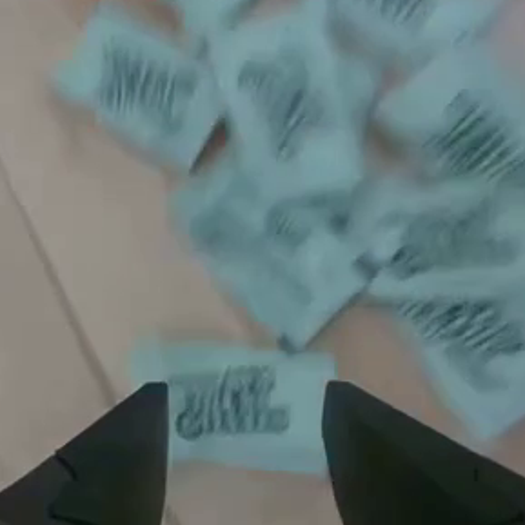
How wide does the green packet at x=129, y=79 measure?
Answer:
3.3 centimeters
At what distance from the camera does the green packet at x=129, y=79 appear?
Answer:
19.0 centimeters
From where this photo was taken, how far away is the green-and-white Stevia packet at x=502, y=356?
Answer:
15.9 centimeters
